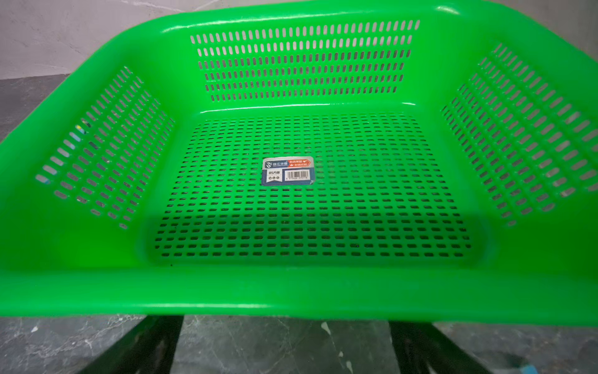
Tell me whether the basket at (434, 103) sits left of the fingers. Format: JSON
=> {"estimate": false}
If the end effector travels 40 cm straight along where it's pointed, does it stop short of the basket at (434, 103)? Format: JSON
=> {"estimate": false}
